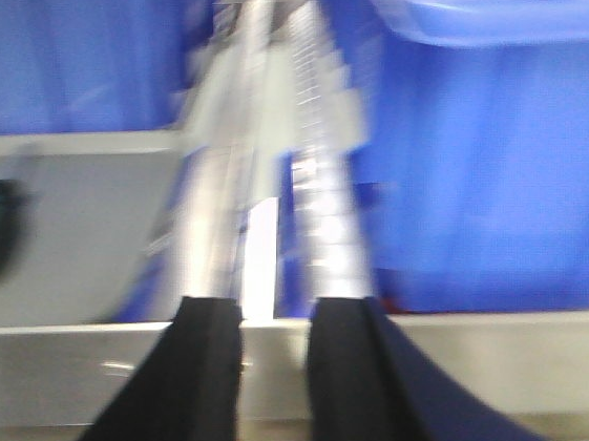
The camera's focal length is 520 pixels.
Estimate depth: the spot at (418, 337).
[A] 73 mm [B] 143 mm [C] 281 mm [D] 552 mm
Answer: C
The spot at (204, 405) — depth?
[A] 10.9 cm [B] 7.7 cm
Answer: B
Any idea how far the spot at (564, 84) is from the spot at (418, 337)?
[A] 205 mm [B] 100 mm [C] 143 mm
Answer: C
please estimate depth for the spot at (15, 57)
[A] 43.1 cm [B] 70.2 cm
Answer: A
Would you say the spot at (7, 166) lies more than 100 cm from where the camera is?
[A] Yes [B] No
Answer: B
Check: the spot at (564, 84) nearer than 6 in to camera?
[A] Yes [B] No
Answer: B
